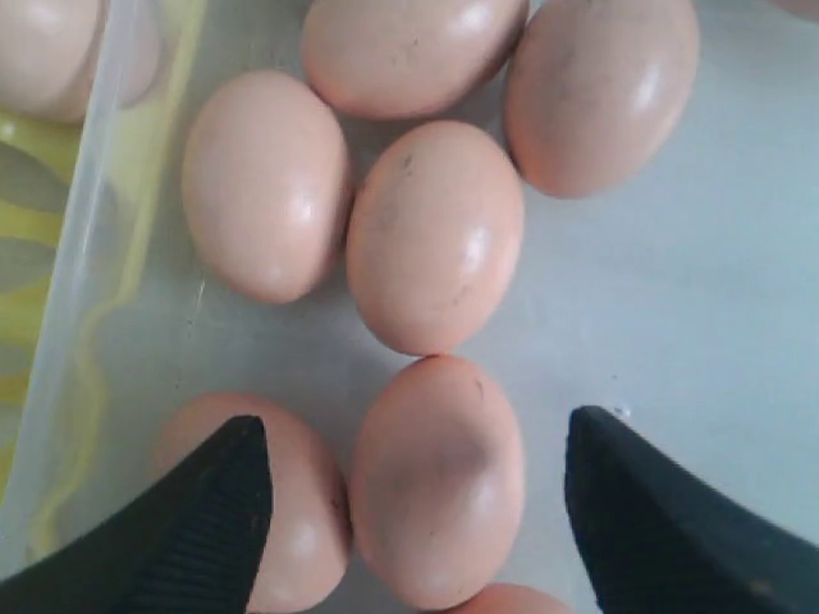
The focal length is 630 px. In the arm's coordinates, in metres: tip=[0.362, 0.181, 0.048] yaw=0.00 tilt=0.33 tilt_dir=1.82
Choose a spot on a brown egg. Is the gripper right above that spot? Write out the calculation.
Brown egg: pixel (437, 482)
Spot straight below the gripper: (419, 432)
Offset right in the picture ≈ 0.004 m
Offset up in the picture ≈ -0.009 m
Picture right, in the arm's axes = (cos(yaw), sin(yaw)) = (cos(0.00), sin(0.00)) = (1.000, 0.000)
Picture up, in the arm's axes = (-sin(yaw), cos(yaw)) = (0.000, 1.000)
Move = offset right * picture right + offset up * picture up = 0.004 * (1.000, 0.000) + (-0.009) * (0.000, 1.000) = (0.004, -0.009) m
Target = tip + move = (0.362, 0.181) + (0.004, -0.009) = (0.366, 0.172) m
Distance to move = sqrt(0.004^2 + (-0.009)^2) = 0.010 m
Lined up (within 0.02 m)? 0.010 < 0.02, so yes
